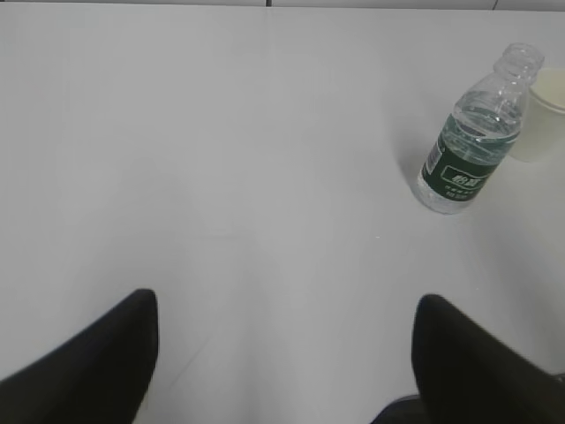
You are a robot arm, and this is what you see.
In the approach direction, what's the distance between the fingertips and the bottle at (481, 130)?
0.253 m
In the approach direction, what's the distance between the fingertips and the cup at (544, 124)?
0.344 m
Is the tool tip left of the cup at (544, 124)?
yes
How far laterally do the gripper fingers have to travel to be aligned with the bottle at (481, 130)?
right: 0.159 m
